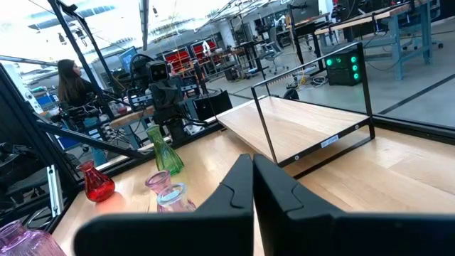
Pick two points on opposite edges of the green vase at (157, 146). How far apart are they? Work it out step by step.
Physical size ≈ 13.1 cm
Edge pixels: (146, 129), (175, 173)
Size in the image = √((175 - 146)² + (173 - 129)²) = 53 px
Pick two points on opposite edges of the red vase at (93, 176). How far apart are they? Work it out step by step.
Physical size ≈ 10.7 cm
Edge pixels: (86, 161), (105, 199)
Size in the image = √((105 - 86)² + (199 - 161)²) = 42 px
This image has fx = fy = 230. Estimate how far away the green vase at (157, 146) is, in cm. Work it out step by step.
Distance = focal length × physical size / size in the image = 230 × 13.1 / 53 = 56.8 cm
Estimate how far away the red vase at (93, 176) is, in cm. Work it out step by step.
Distance = focal length × physical size / size in the image = 230 × 10.7 / 42 = 58.6 cm
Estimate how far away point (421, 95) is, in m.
2.364
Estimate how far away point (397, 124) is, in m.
0.429
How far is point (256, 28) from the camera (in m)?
4.373
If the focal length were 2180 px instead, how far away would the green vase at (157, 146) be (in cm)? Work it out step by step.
Distance = focal length × physical size / size in the image = 2180 × 13.1 / 53 = 538.8 cm
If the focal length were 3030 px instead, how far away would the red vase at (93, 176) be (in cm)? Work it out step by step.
Distance = focal length × physical size / size in the image = 3030 × 10.7 / 42 = 771.9 cm
